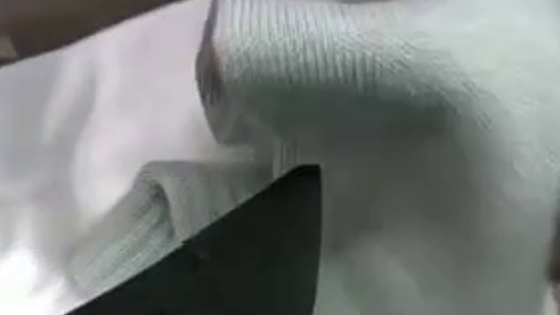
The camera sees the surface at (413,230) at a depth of 114 mm.
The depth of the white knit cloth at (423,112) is 101 mm.
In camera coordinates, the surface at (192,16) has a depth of 155 mm.
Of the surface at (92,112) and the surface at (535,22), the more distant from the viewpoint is the surface at (92,112).
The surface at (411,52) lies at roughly 96 mm from the camera.
